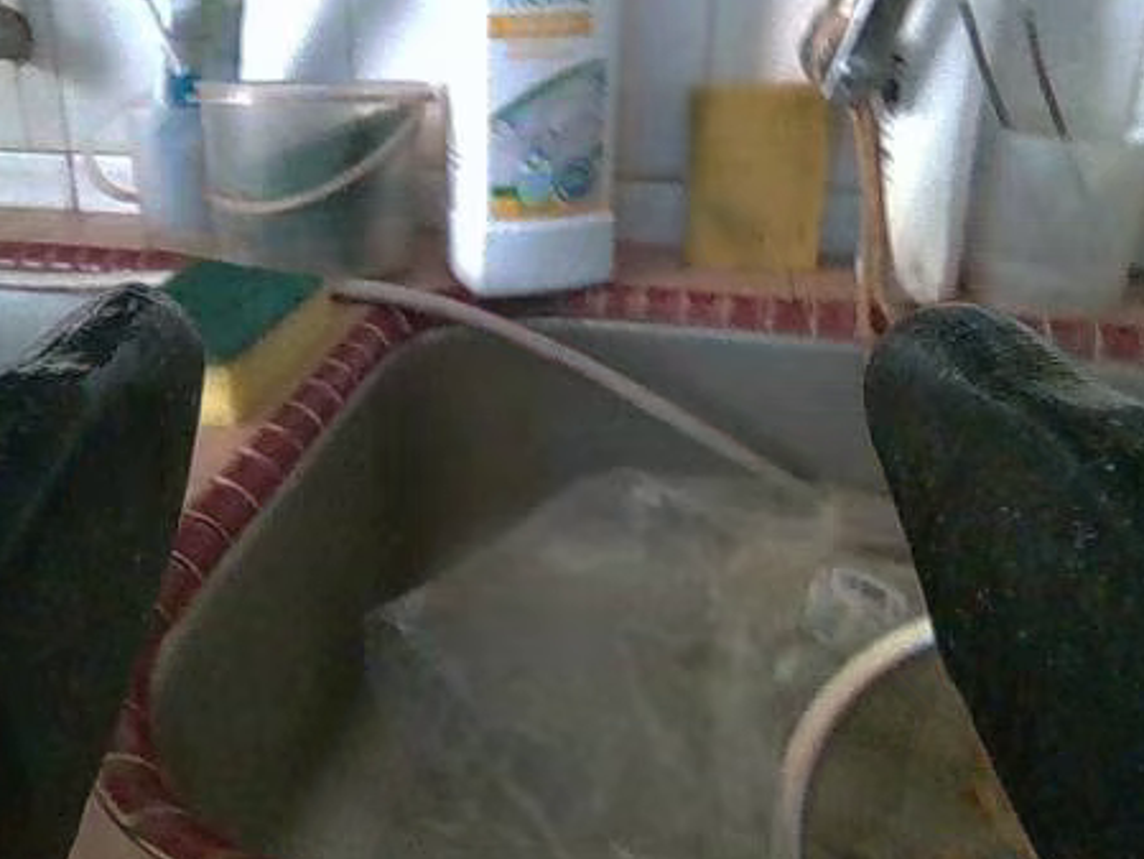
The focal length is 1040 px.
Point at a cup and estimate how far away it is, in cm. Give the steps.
Position in the image: (1061, 202)
Edge pixels: (1047, 312), (1069, 142)
Span in the image = √((1069 - 1047)² + (312 - 142)²) = 171 px
Physical span ≈ 7.5 cm
Distance from the camera = focal length · physical span / span in the image = 1040 · 7.5 / 171 = 45.6 cm
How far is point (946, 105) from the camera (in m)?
0.436
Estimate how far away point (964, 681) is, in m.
0.084
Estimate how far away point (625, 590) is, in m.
0.417
